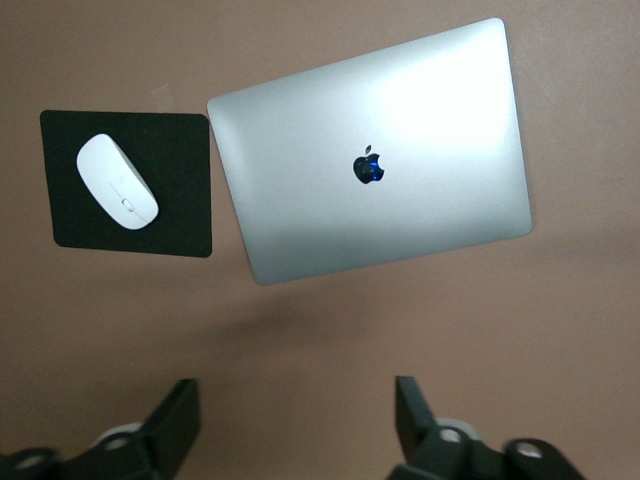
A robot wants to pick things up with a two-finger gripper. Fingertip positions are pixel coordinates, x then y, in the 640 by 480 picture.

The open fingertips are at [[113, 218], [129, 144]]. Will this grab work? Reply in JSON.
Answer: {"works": true}

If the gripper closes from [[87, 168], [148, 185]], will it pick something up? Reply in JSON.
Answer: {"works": false, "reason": "too_narrow"}

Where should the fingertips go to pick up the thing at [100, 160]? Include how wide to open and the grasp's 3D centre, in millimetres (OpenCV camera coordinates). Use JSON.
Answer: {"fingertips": [[117, 226], [160, 180]], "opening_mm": 82, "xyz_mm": [-214, -46, 446]}

